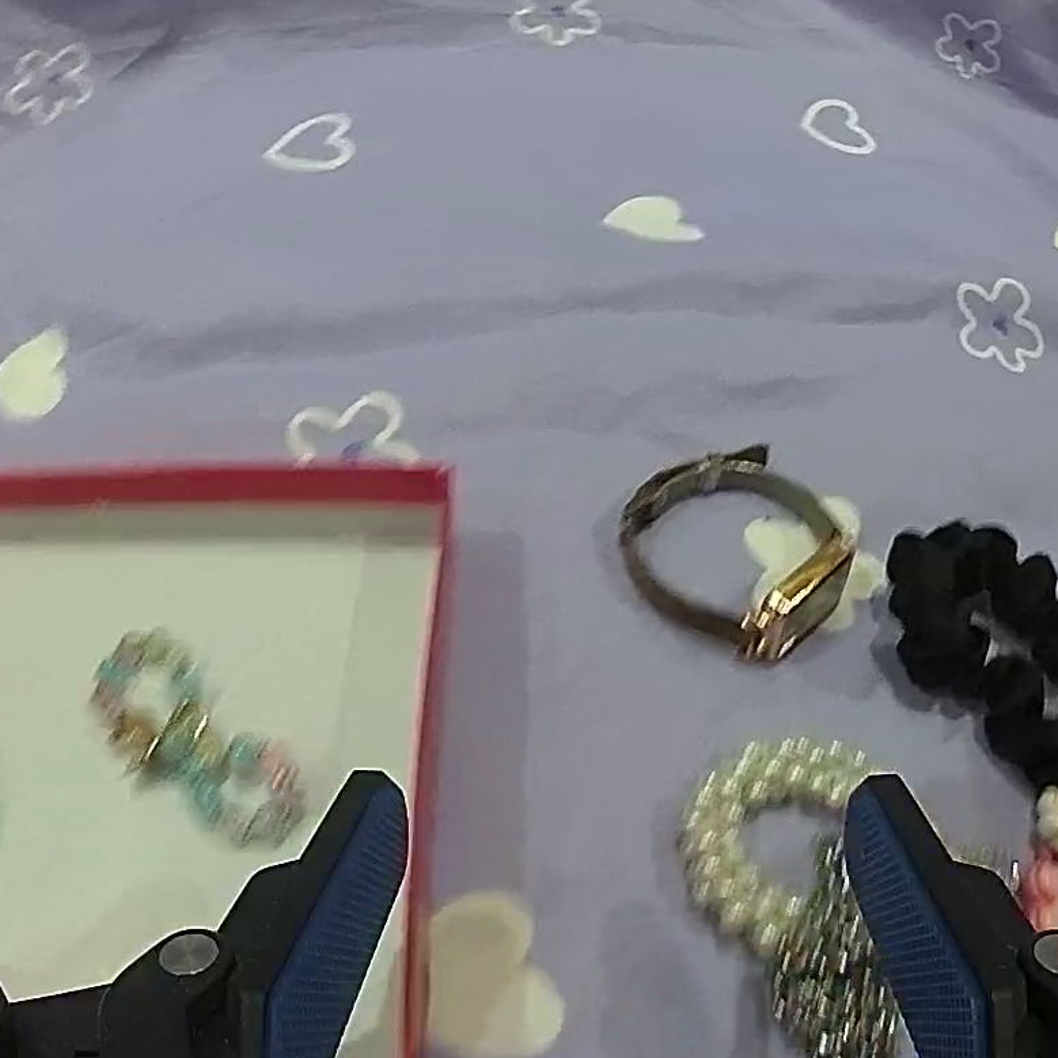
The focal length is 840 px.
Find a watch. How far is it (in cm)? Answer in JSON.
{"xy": [803, 596], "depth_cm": 21.1}
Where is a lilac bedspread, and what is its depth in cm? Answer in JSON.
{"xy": [554, 88], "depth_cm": 32.6}
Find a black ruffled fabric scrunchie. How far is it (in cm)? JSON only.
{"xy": [985, 628], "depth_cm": 21.0}
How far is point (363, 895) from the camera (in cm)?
9.5
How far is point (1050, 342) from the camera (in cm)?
30.1
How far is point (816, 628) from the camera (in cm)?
22.4
